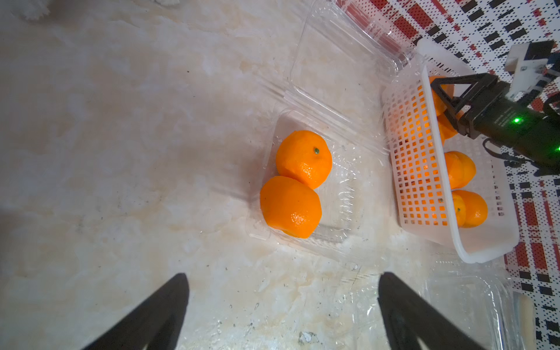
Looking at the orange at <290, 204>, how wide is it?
around 2.1 inches

